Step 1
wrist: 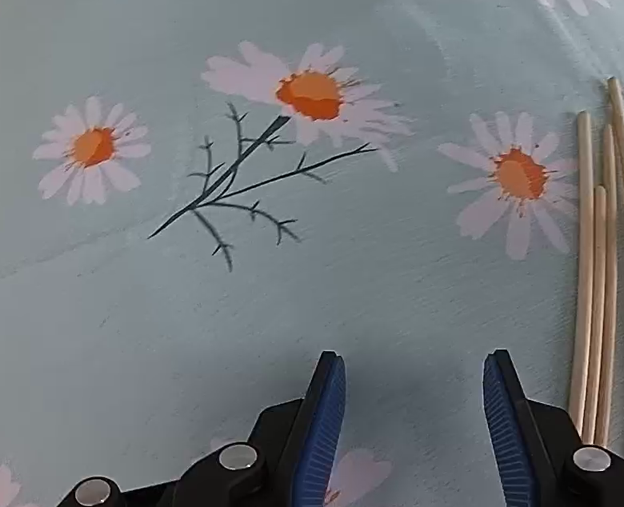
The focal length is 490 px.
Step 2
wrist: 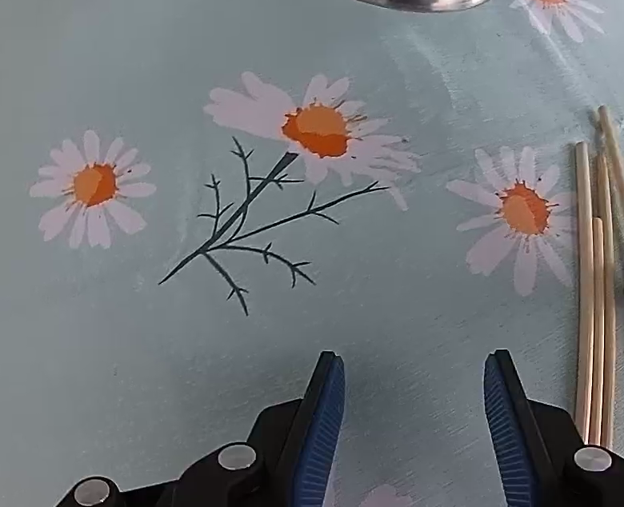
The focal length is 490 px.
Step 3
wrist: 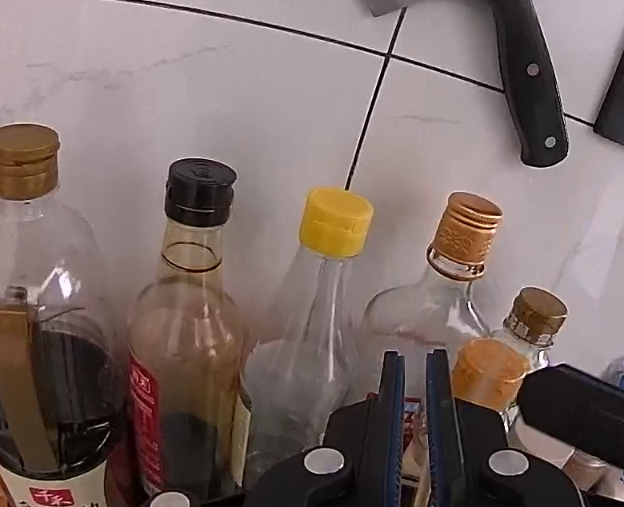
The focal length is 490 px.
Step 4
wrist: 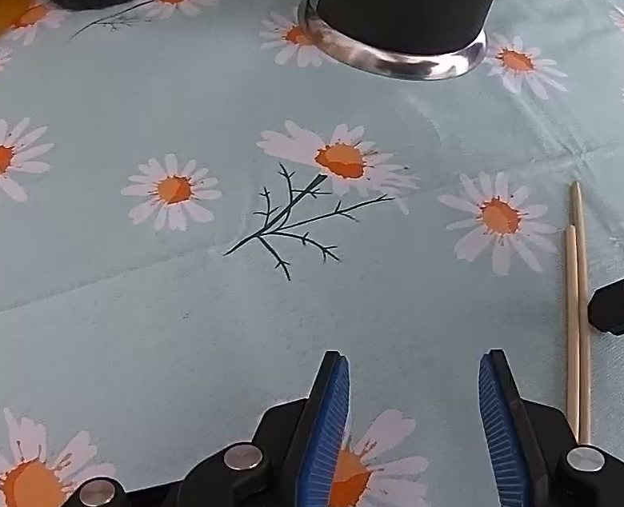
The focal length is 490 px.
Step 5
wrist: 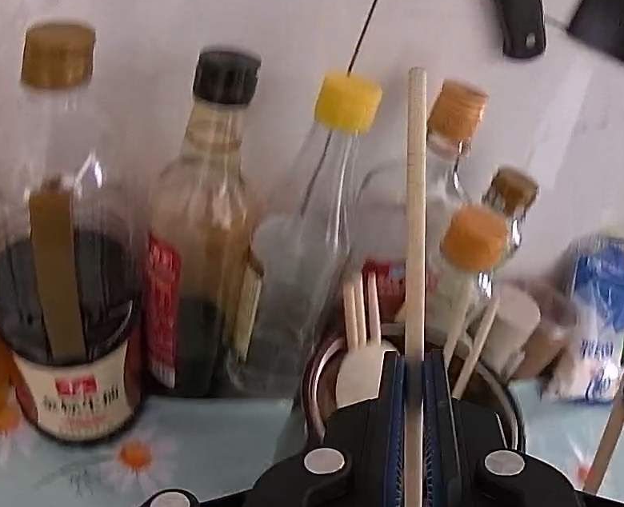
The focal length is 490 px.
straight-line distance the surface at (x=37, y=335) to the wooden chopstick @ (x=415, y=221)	22 cm
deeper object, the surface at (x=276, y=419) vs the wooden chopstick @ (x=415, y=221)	the surface at (x=276, y=419)
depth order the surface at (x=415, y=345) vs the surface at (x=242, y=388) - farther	the surface at (x=242, y=388)
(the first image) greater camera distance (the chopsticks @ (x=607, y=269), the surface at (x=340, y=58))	the surface at (x=340, y=58)
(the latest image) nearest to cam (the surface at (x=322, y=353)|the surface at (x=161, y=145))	the surface at (x=322, y=353)
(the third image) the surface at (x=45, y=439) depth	20 cm
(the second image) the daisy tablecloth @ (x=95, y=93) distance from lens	16 cm
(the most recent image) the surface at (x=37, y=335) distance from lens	24 cm
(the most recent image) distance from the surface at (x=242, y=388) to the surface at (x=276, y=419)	4 cm
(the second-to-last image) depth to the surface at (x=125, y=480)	14 cm
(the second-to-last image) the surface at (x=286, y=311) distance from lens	18 cm
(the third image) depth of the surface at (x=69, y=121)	24 cm
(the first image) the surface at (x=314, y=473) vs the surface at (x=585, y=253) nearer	the surface at (x=314, y=473)
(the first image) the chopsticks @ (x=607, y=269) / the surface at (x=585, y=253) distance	1 cm
